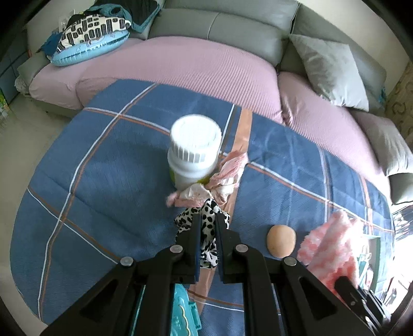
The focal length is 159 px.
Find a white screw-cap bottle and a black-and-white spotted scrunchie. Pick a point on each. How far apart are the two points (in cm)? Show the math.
White screw-cap bottle: pixel (193, 152), depth ≈ 13.9 cm
Black-and-white spotted scrunchie: pixel (206, 230), depth ≈ 11.6 cm
Difference across the image ≈ 6.3 cm
Depth difference = 13.9 − 11.6 = 2.3 cm
Total distance = √(difference across the image² + depth difference²) = √(6.3² + 2.3²) = 6.7 cm
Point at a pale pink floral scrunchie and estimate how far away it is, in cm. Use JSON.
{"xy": [219, 181], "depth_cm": 16.7}
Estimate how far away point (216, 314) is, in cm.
14.7
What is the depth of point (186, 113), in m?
0.28
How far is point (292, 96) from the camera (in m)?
0.46
